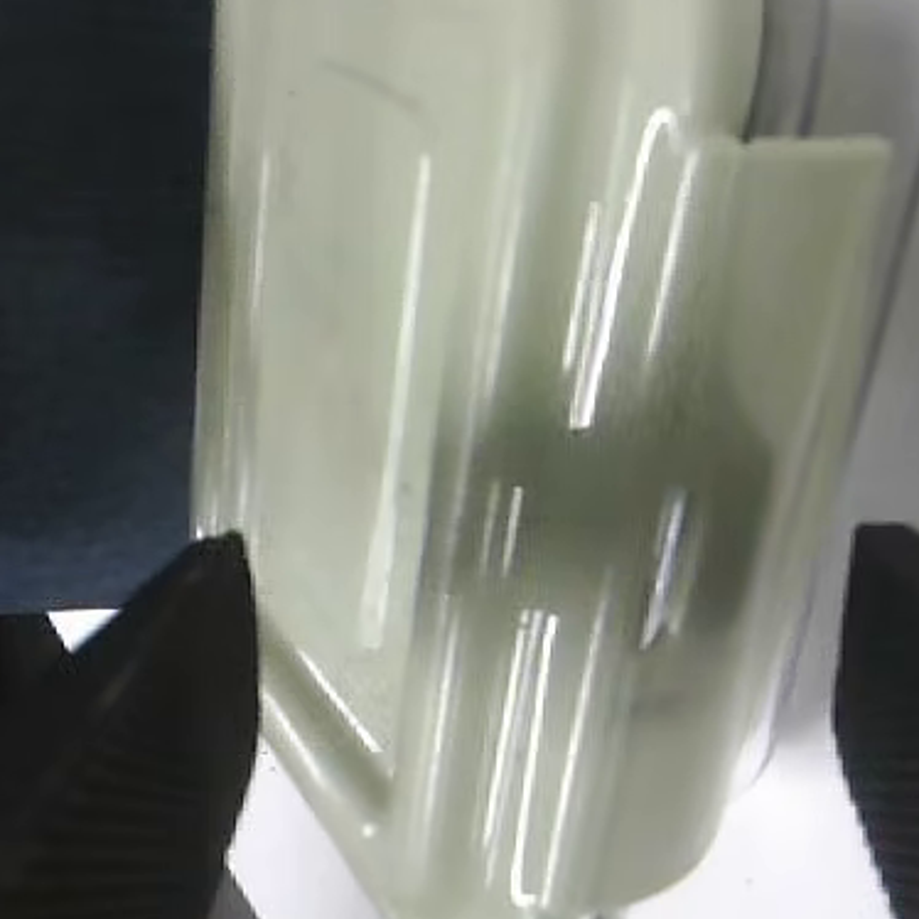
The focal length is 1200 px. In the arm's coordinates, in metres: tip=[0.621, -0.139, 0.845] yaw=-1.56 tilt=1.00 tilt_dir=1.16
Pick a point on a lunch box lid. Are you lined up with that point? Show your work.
Lunch box lid: pixel (504, 426)
Going straight down, the gripper lands at: (595, 595)
Offset right in the picture ≈ -0.010 m
Offset up in the picture ≈ 0.017 m
Picture right, in the arm's axes = (cos(yaw), sin(yaw)) = (cos(-1.56), sin(-1.56)) = (0.011, -1.000)
Picture up, in the arm's axes = (-sin(yaw), cos(yaw)) = (1.000, 0.011)
Move = offset right · picture right + offset up · picture up = -0.010 · (0.011, -1.000) + 0.017 · (1.000, 0.011) = (0.017, 0.010) m
Goal = tip + move = (0.621, -0.139) + (0.017, 0.010) = (0.638, -0.129) m
Distance to move = √(0.017² + 0.010²) = 0.01972 m
Lined up (within 0.02 m)? 0.01972 < 0.02, so yes
